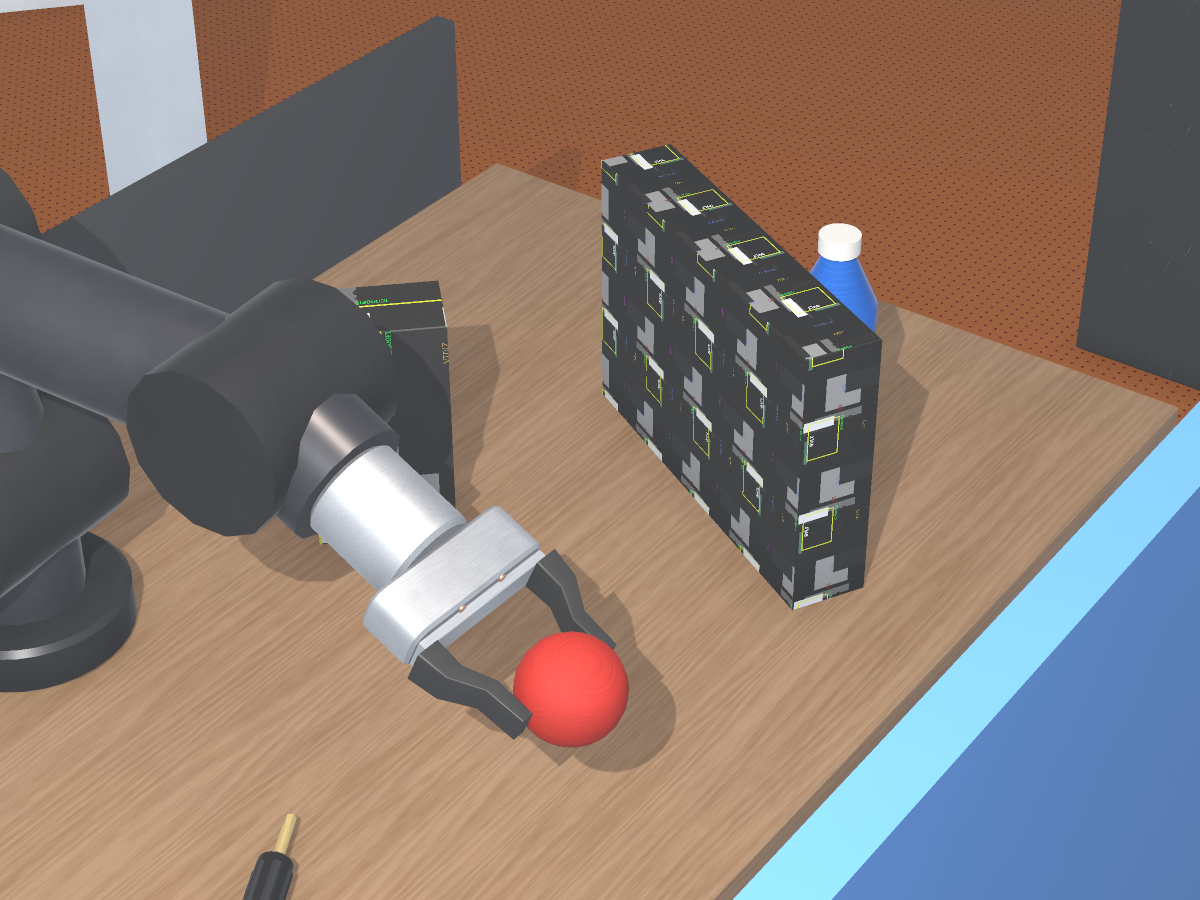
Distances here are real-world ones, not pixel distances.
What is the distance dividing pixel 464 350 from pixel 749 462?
1.139ft

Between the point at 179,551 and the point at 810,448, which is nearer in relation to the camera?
the point at 810,448

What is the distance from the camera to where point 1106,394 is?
183.6cm

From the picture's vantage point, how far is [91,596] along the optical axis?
5.200 ft

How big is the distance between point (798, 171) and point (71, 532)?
7.428 feet

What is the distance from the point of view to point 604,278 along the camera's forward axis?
1775 mm

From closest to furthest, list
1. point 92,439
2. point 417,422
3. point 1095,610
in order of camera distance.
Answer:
point 1095,610 < point 92,439 < point 417,422

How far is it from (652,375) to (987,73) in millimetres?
2333

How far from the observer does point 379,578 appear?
1.36m

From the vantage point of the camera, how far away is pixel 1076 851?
0.77 metres

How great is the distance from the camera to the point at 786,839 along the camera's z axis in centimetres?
147.2

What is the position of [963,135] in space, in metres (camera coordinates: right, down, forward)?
(0.567, -0.490, 3.751)

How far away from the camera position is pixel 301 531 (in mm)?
1386

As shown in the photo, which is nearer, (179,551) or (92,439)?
(92,439)

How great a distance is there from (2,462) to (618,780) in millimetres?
430

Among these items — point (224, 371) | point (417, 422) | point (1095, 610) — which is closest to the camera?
point (1095, 610)

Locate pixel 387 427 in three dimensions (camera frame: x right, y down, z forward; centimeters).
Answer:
(-12.2, -1.3, 138.1)

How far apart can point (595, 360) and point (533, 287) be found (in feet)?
0.39

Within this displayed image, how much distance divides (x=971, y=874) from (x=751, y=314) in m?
0.90

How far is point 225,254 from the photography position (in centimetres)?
195.8

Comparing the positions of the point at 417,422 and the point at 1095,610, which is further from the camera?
the point at 417,422

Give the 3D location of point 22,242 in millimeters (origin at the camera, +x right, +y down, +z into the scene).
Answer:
(-345, -124, 1438)

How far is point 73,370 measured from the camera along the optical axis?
140.3cm
